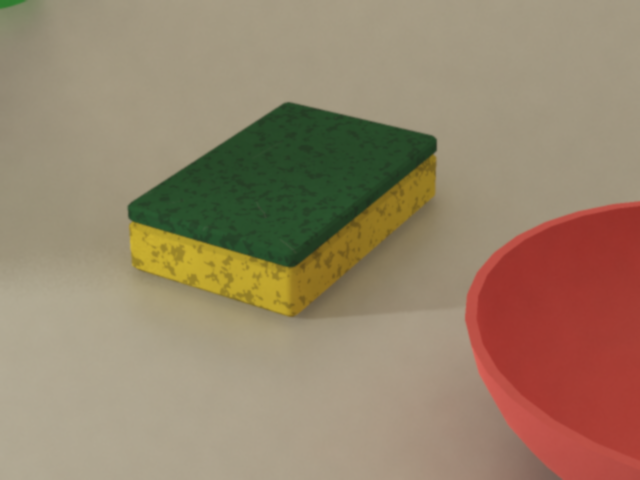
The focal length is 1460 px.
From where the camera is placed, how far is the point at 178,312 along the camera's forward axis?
46.3 cm

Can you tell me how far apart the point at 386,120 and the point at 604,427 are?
223mm

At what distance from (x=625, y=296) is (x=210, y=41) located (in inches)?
11.73

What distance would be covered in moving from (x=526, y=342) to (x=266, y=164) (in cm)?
13.1

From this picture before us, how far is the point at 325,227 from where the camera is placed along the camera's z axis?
1.513 ft

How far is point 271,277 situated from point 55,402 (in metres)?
0.078

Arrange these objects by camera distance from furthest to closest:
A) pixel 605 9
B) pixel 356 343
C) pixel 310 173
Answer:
1. pixel 605 9
2. pixel 310 173
3. pixel 356 343

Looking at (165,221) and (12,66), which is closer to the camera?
(165,221)

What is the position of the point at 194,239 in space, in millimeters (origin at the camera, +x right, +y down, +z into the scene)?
(-40, 0, 465)

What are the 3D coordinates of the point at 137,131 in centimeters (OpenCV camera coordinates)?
(-7.3, -4.3, 58.5)

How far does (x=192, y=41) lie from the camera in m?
0.672

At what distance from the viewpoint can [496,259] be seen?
0.405 metres

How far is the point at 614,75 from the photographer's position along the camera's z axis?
0.634 m

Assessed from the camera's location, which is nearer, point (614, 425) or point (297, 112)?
point (614, 425)

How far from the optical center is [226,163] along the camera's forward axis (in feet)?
1.646

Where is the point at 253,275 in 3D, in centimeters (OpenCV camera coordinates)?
(-2.1, 1.1, 45.8)

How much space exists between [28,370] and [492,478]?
142 millimetres

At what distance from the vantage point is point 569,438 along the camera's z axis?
33.3 centimetres

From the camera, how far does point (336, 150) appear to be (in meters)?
0.510

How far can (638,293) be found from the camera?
43.4 cm

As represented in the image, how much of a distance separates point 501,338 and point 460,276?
0.084 m

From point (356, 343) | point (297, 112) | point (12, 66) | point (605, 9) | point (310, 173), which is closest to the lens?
point (356, 343)

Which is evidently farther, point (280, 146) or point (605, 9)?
point (605, 9)
